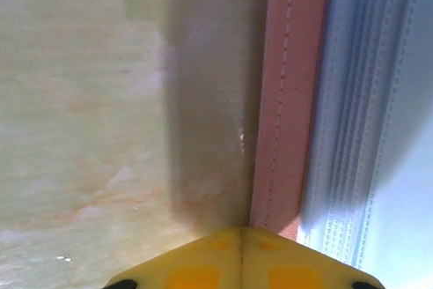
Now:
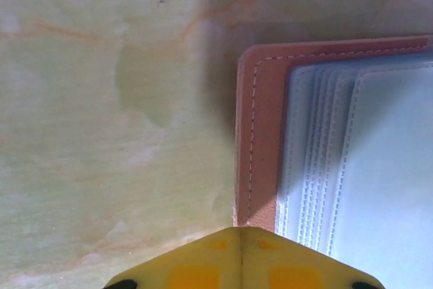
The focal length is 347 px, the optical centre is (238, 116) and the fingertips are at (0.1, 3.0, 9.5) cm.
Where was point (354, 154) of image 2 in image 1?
[405, 86]
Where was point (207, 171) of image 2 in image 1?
[228, 108]
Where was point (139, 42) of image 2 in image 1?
out of view
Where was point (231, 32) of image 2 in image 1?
out of view
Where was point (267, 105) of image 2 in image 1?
[304, 15]
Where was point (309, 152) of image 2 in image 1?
[351, 80]
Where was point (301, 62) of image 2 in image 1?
out of view
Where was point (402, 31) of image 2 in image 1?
out of view
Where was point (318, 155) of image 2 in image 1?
[361, 82]
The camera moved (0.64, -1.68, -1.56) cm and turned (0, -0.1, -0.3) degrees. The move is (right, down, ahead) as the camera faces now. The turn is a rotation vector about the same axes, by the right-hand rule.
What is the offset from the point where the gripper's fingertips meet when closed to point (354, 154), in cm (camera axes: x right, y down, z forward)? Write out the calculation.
Same point in image 1: (405, 86)
Lens distortion: small
Without the rotation = (405, 86) rotated by (0, 0.1, 0.3) degrees = (406, 87)
Parallax in y = 87 - 154 = -67 px
Pixels from centre = 87 - 116 = -29 px
Depth = (focal length · move down - pixels from centre · move ahead) / parallax = (347 · (-1.68) - (-29) · (-1.56)) / (-67) = (-582.96 - 45.24) / (-67) = -628.2 / (-67) = 9.4 cm
Right of the camera = (x - centre x) · depth / focal length = (354 - 238) · 9.4 / 347 = 3.1 cm
Down from the camera = (y - centre y) · depth / focal length = (154 - 116) · 9.4 / 347 = 1.0 cm
From the fingertips = (right, down, depth) - fingertips = (3.1, 1.0, 9.4) - (0.1, 3.0, 9.5) = (3.0, -2.0, -0.1) cm
Between the fingers? maybe
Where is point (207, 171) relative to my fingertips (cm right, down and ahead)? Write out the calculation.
Same point in image 1: (228, 108)
Lens distortion: small
Without the rotation = (228, 108) rotated by (0, 0.1, 0.3) degrees = (229, 108)
Parallax in y = 108 - 171 = -63 px
Pixels from centre = 108 - 116 = -8 px
Depth = (focal length · move down - pixels from centre · move ahead) / parallax = (347 · (-1.68) - (-8) · (-1.56)) / (-63) = (-582.96 - 12.48) / (-63) = -595.44 / (-63) = 9.5 cm
Right of the camera = (x - centre x) · depth / focal length = (207 - 238) · 9.5 / 347 = -0.8 cm
Down from the camera = (y - centre y) · depth / focal length = (171 - 116) · 9.5 / 347 = 1.5 cm
From the fingertips = (right, down, depth) - fingertips = (-0.8, 1.5, 9.5) - (0.1, 3.0, 9.5) = (-0.9, -1.5, 0.0) cm
Between the fingers? maybe
